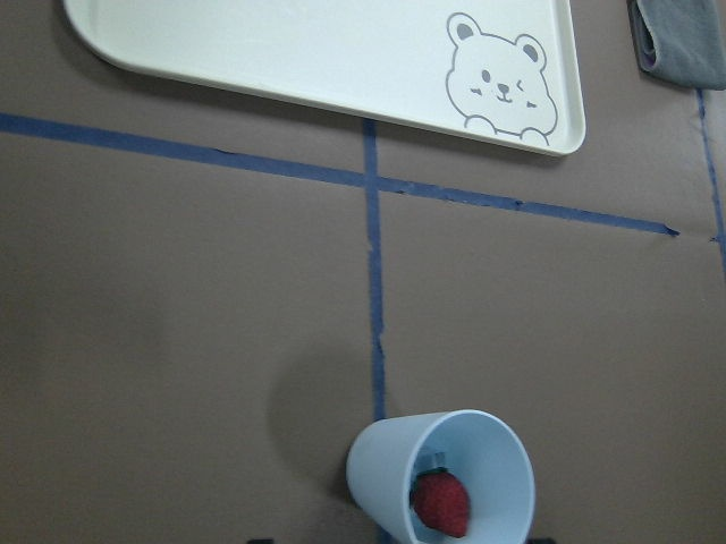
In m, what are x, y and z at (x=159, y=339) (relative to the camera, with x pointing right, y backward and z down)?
(-0.107, -0.276, 0.034)

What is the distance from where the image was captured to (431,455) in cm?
31.1

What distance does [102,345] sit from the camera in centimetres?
26.4

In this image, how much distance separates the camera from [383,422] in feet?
1.004

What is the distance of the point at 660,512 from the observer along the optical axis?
0.420 metres

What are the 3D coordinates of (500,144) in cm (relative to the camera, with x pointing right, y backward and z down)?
(10.4, -39.9, -9.9)

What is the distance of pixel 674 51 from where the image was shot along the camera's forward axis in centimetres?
51.7

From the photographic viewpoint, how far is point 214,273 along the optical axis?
295 millimetres

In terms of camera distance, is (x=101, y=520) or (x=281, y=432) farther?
(x=281, y=432)

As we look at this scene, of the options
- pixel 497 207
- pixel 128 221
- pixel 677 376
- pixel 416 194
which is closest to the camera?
pixel 128 221

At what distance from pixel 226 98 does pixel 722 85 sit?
523 millimetres

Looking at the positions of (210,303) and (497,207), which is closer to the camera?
(210,303)

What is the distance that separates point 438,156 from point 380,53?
8.2cm

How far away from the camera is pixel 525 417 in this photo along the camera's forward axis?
375 mm

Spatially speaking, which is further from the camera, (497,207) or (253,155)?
(497,207)

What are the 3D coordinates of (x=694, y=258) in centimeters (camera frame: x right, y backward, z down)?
(31.2, -49.6, -1.5)

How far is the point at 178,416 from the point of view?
0.274 metres

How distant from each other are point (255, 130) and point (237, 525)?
0.733 feet

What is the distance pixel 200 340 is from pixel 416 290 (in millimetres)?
143

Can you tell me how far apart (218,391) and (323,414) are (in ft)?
0.206

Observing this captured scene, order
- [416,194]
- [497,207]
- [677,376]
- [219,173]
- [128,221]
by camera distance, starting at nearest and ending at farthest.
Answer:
[128,221], [219,173], [416,194], [497,207], [677,376]

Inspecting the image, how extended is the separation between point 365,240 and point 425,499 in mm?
158

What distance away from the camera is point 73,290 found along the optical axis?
26.2 centimetres
